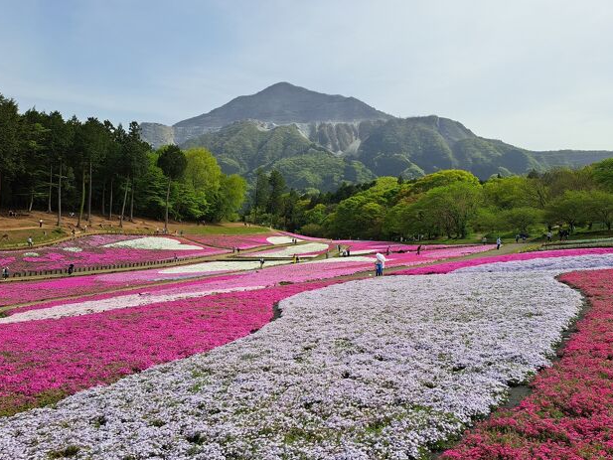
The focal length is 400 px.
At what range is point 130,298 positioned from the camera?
94.4 ft

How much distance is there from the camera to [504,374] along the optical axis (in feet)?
38.2

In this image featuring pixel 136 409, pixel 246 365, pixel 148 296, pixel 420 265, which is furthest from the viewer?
pixel 420 265

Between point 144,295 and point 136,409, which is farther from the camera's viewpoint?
point 144,295

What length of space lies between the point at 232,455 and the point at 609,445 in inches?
299

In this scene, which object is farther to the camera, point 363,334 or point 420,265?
point 420,265

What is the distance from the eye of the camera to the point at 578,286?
2210 centimetres

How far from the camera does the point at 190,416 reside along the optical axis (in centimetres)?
1031

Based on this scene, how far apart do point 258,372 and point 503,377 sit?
24.4ft

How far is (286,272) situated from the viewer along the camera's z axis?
40.8m

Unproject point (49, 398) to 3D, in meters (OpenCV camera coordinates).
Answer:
(-7.66, 5.04, 11.95)

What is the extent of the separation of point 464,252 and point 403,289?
2731 centimetres

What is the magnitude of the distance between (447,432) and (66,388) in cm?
1129

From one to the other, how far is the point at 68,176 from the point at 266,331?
70614mm

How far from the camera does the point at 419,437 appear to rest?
28.6 feet

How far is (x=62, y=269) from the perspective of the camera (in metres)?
45.4

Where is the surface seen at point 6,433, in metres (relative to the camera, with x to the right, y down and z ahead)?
(-7.40, 5.03, 9.92)

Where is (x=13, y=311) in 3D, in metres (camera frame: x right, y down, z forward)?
(-19.10, 5.32, 26.10)

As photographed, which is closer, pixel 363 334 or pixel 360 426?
pixel 360 426

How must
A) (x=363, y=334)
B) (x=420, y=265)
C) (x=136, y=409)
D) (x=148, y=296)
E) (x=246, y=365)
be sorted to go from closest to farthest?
(x=136, y=409) < (x=246, y=365) < (x=363, y=334) < (x=148, y=296) < (x=420, y=265)

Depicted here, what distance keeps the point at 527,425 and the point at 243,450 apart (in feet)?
20.5

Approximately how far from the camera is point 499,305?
19.6 meters

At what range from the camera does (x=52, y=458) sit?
875cm
